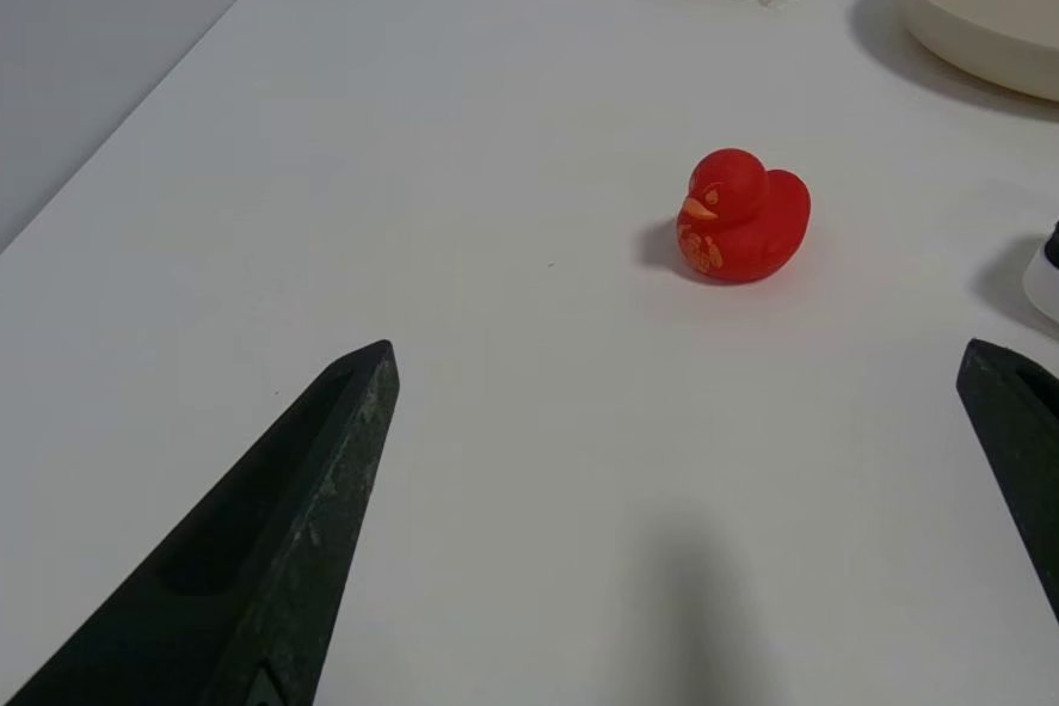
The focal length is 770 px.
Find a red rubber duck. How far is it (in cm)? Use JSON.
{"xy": [744, 213], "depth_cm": 25.3}
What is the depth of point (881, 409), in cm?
23.1
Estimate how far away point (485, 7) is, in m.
0.461
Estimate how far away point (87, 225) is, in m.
0.314
